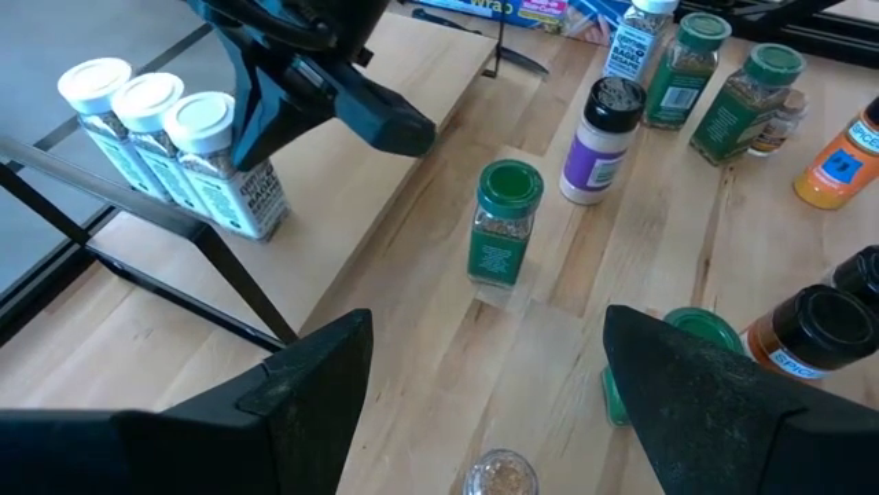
- If you traced a finger across the picture starting from its right side, would it hit the green-lidded jar near (511,183) after the white round lid near (89,83)?
- no
- Which direction, left or right as seen in the image, should the white-lidded jar near (242,194) be nudged to get it closer to the white round lid near (89,83)?
- left
- If this photo were flipped vertically, which side of the white-lidded jar near (242,194) would the green-lidded jar near (511,183) appear on, right or left?
- right
